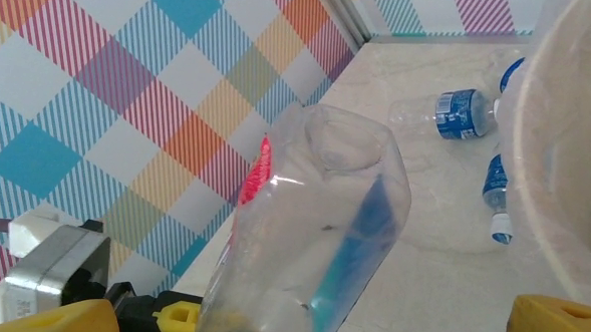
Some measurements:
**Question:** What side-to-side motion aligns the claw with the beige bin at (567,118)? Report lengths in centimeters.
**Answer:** Lining my fingers up with the beige bin at (567,118) takes a sideways move of 11.7 cm right.

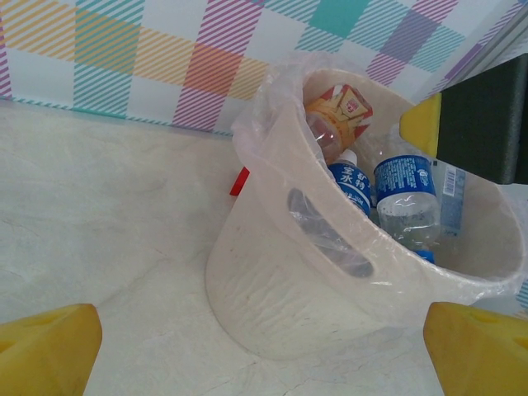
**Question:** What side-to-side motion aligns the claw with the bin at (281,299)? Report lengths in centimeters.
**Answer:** Lining my fingers up with the bin at (281,299) takes a sideways move of 2.2 cm right.

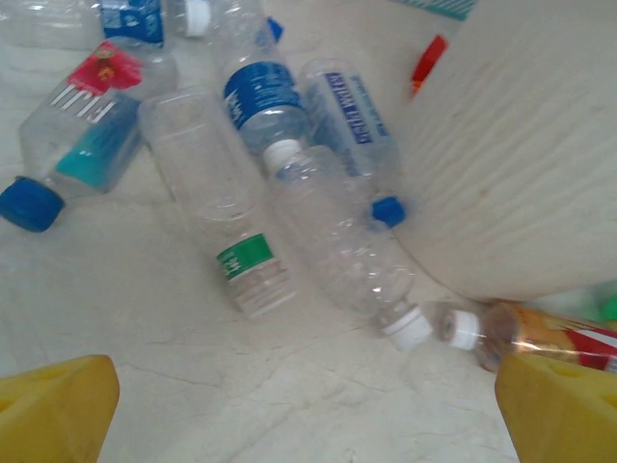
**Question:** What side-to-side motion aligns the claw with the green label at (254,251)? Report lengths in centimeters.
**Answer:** Lining my fingers up with the green label at (254,251) takes a sideways move of 3.3 cm left.

